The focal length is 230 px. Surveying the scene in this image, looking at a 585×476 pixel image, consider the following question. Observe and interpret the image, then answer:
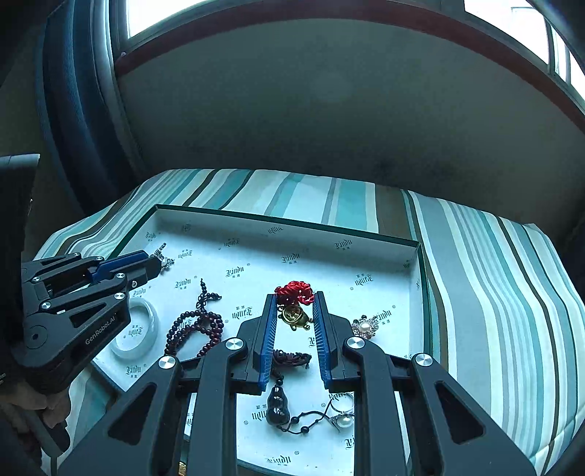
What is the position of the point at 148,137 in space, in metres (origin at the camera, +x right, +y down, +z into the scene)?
(-0.548, -0.399, 0.626)

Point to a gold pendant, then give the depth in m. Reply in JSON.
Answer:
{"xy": [294, 317], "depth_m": 0.121}

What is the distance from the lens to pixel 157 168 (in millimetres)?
730

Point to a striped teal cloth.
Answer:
(494,293)

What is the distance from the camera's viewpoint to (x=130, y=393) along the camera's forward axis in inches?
1.71

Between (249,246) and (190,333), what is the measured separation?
0.375 feet

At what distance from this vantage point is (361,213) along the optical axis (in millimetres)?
303

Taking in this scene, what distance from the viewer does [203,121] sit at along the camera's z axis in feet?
1.852

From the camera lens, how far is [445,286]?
208 millimetres

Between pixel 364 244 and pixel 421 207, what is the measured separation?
18.1cm

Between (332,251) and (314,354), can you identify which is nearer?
(314,354)

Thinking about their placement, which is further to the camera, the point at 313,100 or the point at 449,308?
the point at 313,100

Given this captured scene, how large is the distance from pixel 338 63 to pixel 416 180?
1.262 feet

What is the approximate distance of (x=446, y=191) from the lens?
21.63 inches

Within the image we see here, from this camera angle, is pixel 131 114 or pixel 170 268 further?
pixel 131 114

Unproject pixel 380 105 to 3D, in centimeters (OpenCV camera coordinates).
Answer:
(20.6, -34.1, 43.9)

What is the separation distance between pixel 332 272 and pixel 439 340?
0.419ft

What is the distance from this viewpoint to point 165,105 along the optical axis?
1.732 feet

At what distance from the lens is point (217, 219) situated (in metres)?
0.249

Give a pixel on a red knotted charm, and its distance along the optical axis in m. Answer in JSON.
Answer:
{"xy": [294, 291], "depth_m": 0.124}

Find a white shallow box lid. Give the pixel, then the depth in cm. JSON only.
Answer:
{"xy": [256, 234], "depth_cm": 24.6}
